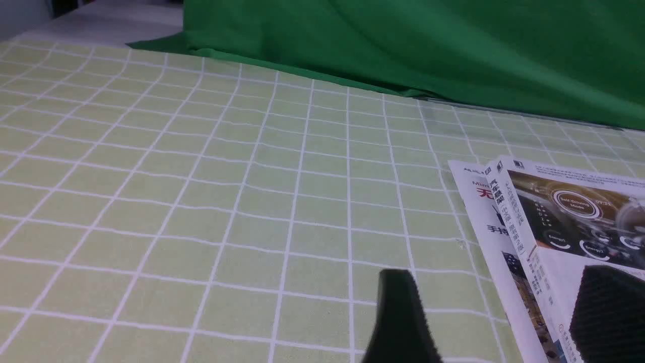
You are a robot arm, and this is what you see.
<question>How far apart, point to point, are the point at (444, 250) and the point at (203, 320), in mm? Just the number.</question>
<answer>197</answer>
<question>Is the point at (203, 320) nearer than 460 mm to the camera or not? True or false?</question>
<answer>True</answer>
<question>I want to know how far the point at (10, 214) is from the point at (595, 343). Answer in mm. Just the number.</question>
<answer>388</answer>
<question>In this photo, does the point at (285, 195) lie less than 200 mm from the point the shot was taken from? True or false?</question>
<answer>False</answer>
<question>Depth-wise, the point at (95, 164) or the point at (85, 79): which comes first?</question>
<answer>point at (95, 164)</answer>
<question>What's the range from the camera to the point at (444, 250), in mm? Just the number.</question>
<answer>374</answer>
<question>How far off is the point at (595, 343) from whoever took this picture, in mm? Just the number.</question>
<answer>109</answer>
